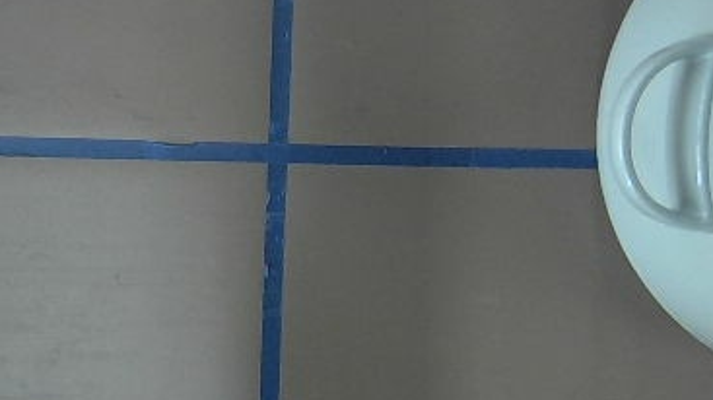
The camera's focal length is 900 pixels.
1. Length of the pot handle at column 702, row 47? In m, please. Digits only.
0.064
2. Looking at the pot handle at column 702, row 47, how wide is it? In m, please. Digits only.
0.037
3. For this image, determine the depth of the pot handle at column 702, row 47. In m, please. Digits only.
0.332
